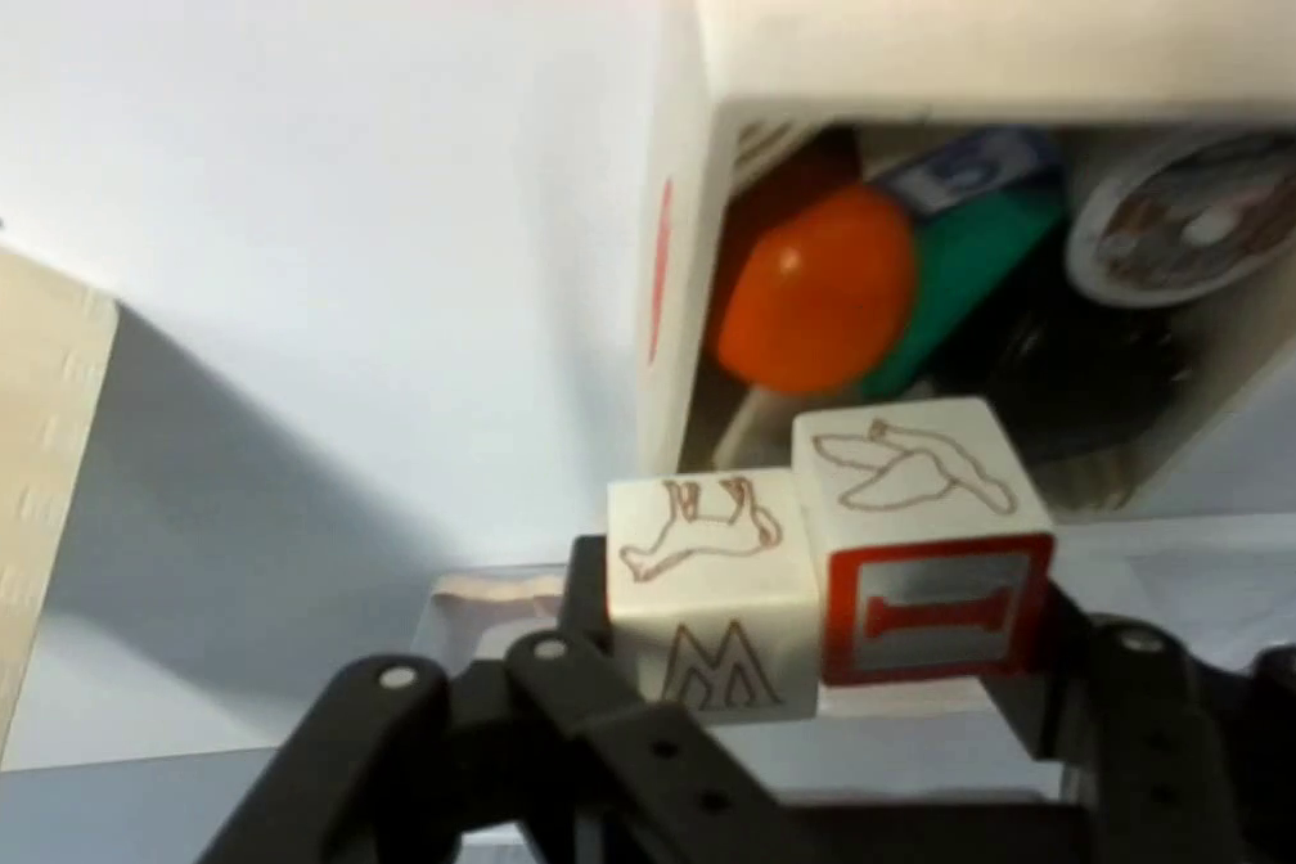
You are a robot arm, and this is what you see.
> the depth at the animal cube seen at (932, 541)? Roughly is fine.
13 cm
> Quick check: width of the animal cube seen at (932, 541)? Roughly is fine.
3 cm
